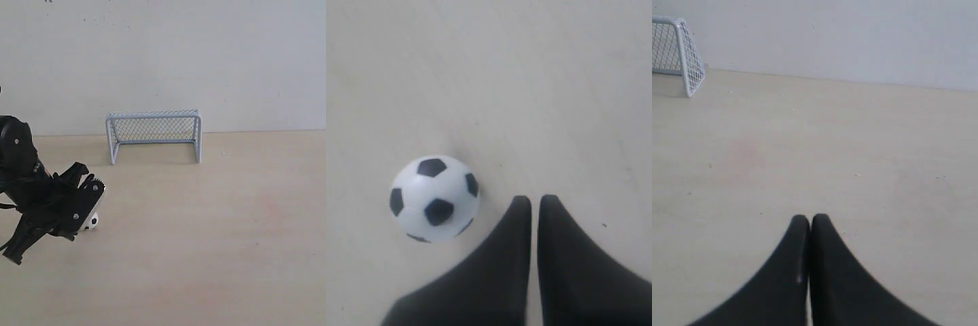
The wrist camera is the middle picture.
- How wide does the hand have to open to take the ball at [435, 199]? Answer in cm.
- 3.2 cm
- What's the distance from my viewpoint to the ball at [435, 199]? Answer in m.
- 0.120 m
